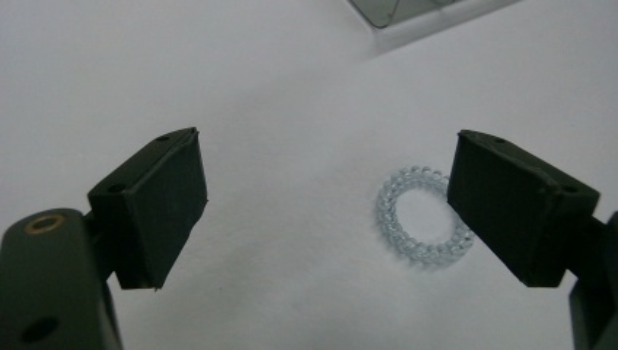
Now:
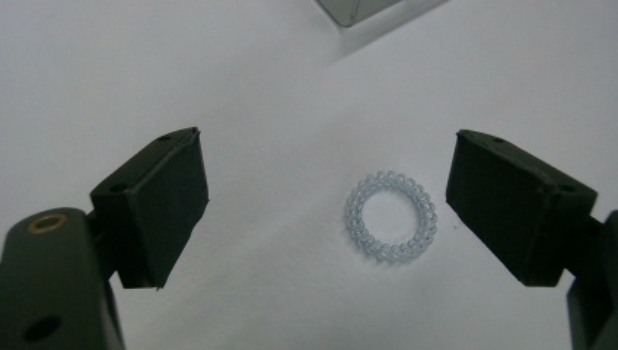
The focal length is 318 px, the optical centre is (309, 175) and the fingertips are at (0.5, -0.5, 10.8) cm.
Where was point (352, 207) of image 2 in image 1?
[385, 200]
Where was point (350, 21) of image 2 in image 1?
[387, 20]
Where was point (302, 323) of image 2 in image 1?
[322, 324]
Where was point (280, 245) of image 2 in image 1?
[303, 235]
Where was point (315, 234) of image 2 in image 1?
[342, 225]
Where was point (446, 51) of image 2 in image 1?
[480, 61]
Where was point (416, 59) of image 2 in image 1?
[450, 64]
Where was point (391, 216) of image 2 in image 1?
[426, 215]
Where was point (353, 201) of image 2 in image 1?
[386, 194]
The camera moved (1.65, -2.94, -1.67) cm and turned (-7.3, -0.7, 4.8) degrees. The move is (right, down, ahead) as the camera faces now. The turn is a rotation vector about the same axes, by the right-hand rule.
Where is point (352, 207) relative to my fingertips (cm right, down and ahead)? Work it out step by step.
Same point in image 1: (385, 200)
Lens distortion: small
Corrected for the turn = (385, 200) rotated by (7.3, 0.7, -4.8) degrees = (389, 153)
Parallax in y = 153 - 207 = -54 px
Pixels from centre = 153 - 175 = -22 px
Depth = (focal length * move down - pixels from centre * move ahead) / parallax = (318 * (-2.94) - (-22) * (-1.67)) / (-54) = (-934.92 - 36.74) / (-54) = -971.66 / (-54) = 18.0 cm
Right of the camera = (x - centre x) * depth / focal length = (352 - 309) * 18.0 / 318 = 2.4 cm
Down from the camera = (y - centre y) * depth / focal length = (207 - 175) * 18.0 / 318 = 1.8 cm
From the fingertips = (right, down, depth) - fingertips = (2.4, 1.8, 18.0) - (0.5, -0.5, 10.8) = (1.9, 2.3, 7.2) cm
Would the fingertips close on that exact spot? no
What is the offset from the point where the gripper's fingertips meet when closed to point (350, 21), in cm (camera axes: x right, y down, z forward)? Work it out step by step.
Same point in image 1: (387, 20)
Lens distortion: small
Corrected for the turn = (387, 20) rotated by (7.3, 0.7, -4.8) degrees = (381, -41)
Parallax in y = -41 - 21 = -62 px
Pixels from centre = -41 - 175 = -216 px
Depth = (focal length * move down - pixels from centre * move ahead) / parallax = (318 * (-2.94) - (-216) * (-1.67)) / (-62) = (-934.92 - 360.72) / (-62) = -1295.64 / (-62) = 20.9 cm
Right of the camera ≈ 2.8 cm
Down from the camera ≈ -10.3 cm
From the fingertips = (right, down, depth) - fingertips = (2.8, -10.3, 20.9) - (0.5, -0.5, 10.8) = (2.3, -9.8, 10.1) cm
Would the fingertips close on that exact spot? no
